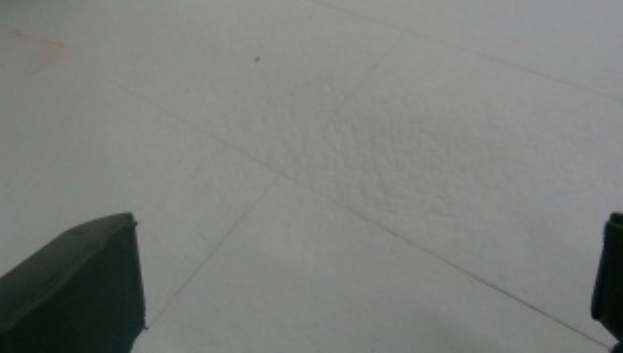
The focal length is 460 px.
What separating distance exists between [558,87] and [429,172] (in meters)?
0.07

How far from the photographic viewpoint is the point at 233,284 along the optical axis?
15.2cm

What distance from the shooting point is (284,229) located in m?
0.16

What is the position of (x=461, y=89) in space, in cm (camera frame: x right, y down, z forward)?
(6.1, -3.5, 18.7)

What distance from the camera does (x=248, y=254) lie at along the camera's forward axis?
0.16 m

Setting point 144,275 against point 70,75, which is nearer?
point 144,275

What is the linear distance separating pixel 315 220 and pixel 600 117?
113 mm

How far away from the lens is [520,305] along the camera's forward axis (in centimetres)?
13.4

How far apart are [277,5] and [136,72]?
7.8 centimetres

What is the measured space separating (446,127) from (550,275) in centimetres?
6.7

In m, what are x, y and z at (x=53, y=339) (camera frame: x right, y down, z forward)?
(-0.035, 0.022, 0.063)

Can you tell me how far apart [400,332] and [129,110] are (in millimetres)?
151

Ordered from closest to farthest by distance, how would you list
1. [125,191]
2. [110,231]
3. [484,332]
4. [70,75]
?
[110,231]
[484,332]
[125,191]
[70,75]

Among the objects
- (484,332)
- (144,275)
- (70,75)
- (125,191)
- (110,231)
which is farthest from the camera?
(70,75)

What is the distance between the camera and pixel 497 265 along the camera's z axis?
142 millimetres

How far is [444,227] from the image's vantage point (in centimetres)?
15.2

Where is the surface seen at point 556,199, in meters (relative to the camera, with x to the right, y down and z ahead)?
(0.083, 0.008, 0.152)

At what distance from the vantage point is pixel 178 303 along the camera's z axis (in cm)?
15.1

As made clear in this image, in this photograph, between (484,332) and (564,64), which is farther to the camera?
(564,64)

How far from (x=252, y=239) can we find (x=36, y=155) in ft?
0.36

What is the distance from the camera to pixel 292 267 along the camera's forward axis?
0.15 metres

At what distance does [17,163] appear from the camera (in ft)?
0.66

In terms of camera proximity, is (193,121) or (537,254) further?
(193,121)
